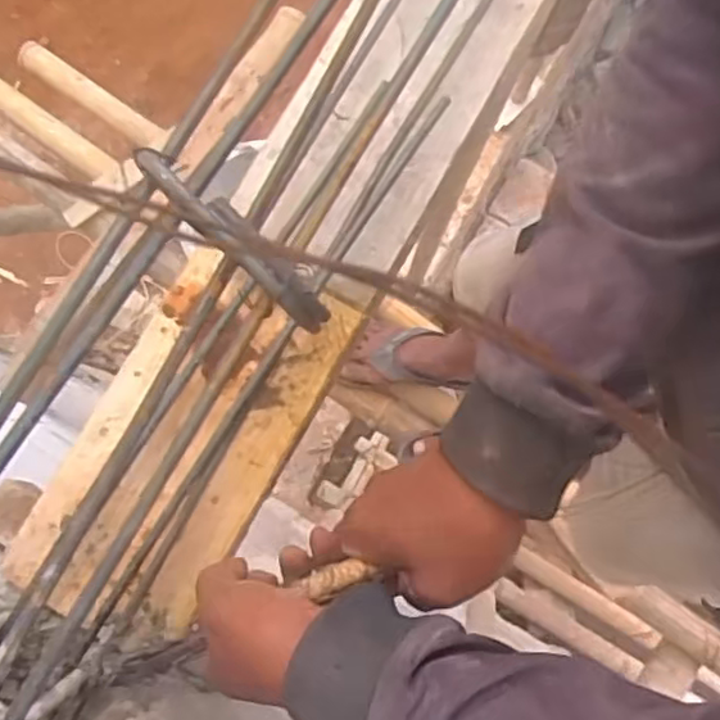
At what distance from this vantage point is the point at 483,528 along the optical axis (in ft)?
1.164

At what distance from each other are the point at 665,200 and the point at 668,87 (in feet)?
0.139

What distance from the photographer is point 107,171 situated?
129.3 cm

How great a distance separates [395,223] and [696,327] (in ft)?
0.654

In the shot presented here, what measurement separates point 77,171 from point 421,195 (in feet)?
3.203

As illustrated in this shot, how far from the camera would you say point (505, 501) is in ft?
1.121

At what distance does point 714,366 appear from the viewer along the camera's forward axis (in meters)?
0.354

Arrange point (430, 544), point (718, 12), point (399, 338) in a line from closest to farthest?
point (718, 12), point (430, 544), point (399, 338)

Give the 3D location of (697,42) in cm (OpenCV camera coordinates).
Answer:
(12.4, -11.7, 29.2)

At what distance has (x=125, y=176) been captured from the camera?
1.294m

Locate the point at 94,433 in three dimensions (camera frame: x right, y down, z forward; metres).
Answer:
(-0.160, 0.044, 0.468)

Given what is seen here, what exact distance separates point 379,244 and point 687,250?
21.6 centimetres

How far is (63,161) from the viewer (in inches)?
50.66

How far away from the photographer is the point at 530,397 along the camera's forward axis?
0.330 meters

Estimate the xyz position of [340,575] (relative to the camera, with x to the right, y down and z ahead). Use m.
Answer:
(-0.010, 0.106, 0.393)

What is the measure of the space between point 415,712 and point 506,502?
0.091 metres

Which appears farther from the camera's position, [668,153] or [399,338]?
[399,338]

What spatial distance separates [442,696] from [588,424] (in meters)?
0.122

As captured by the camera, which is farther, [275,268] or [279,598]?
[279,598]

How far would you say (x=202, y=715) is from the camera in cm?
45.1

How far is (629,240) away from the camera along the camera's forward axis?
1.031 ft

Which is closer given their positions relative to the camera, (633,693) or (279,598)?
(633,693)

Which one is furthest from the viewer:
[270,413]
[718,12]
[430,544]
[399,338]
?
[399,338]
